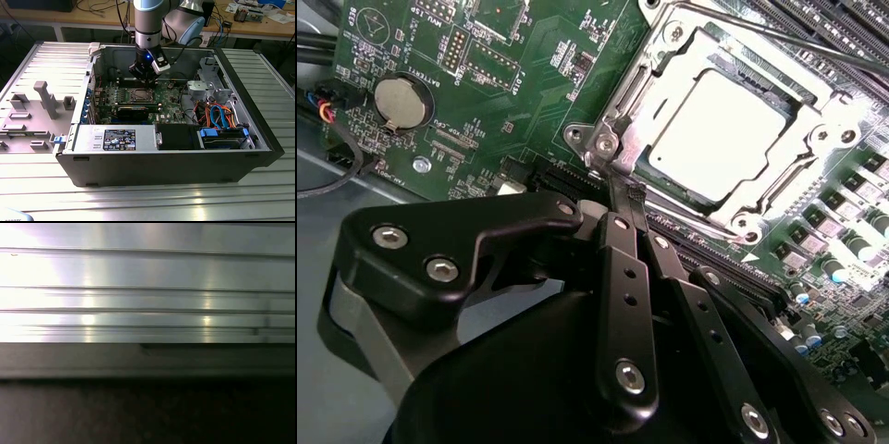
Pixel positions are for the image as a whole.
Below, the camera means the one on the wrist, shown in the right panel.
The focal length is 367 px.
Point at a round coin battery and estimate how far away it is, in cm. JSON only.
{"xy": [403, 101], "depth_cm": 14.2}
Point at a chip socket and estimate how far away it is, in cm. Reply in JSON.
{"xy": [667, 41], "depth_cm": 12.7}
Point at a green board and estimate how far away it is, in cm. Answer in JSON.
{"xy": [520, 103], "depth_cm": 14.6}
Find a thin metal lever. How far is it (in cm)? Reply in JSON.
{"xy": [683, 213], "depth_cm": 16.6}
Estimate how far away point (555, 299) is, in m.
0.085
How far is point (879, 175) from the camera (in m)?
0.147
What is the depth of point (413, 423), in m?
0.051
